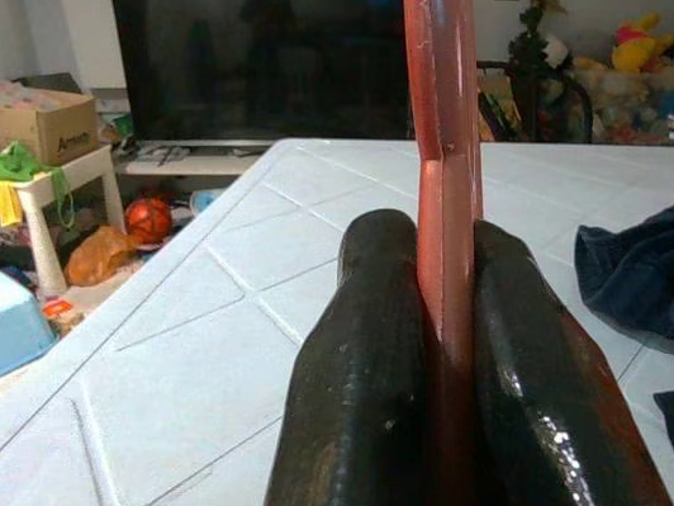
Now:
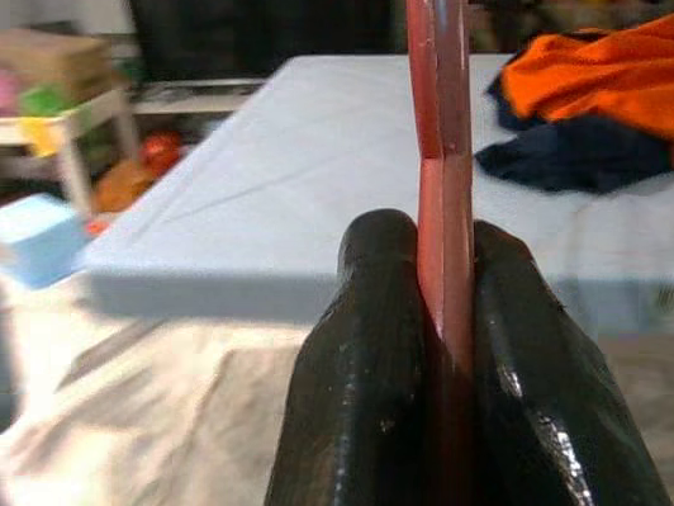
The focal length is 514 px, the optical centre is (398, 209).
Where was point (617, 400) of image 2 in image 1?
on the gripper
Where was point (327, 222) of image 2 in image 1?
out of view
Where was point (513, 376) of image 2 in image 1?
on the gripper
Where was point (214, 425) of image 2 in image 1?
out of view
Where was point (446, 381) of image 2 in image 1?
on the gripper
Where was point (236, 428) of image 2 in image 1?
out of view
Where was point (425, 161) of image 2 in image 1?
on the gripper
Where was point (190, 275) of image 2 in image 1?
out of view
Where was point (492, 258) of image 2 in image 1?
on the gripper
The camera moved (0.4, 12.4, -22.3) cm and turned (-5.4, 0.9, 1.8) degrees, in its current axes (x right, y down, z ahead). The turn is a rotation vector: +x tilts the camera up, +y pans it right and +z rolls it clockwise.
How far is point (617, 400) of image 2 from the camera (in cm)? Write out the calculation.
In image 1: it moves with the camera, so can't triangulate
Depth by eye ≈ 5.8 cm
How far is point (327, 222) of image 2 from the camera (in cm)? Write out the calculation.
In image 1: out of view, so can't triangulate
Depth by eye ≈ 39.6 cm
